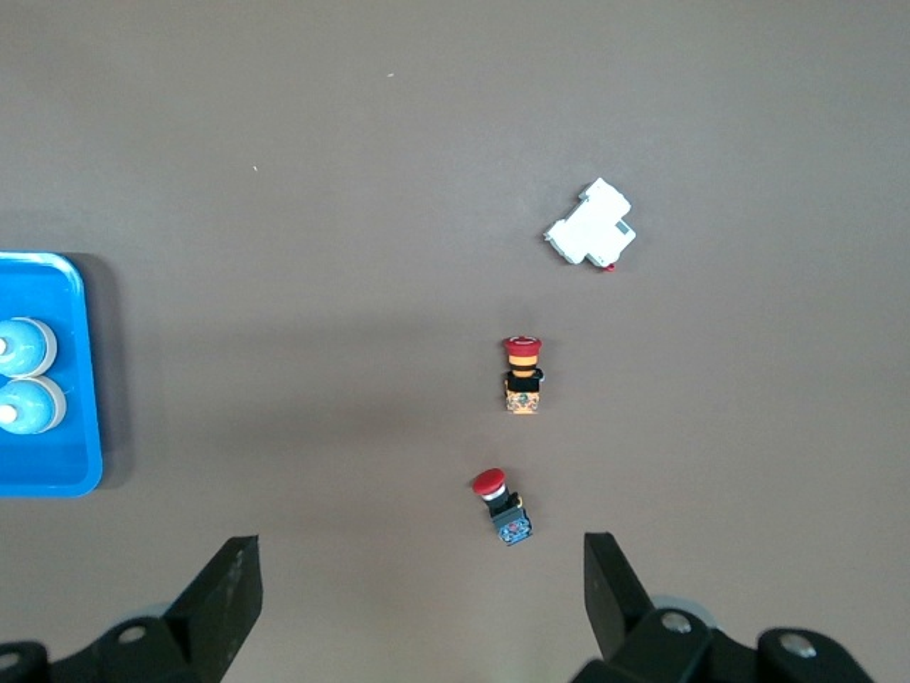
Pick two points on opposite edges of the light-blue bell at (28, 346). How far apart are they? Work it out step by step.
Actual span: about 5.9 cm
Edge pixels: (28, 319), (28, 376)
Span in the image = 376 - 319 = 57 px
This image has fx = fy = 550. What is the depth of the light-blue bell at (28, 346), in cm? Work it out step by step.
Distance from the camera = focal length * actual span / span in the image = 550 * 5.9 / 57 = 56.9 cm
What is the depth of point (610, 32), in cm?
53.7
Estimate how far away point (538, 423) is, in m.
0.603
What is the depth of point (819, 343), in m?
0.583
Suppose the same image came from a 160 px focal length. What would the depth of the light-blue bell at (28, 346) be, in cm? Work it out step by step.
Distance from the camera = focal length * actual span / span in the image = 160 * 5.9 / 57 = 16.6 cm
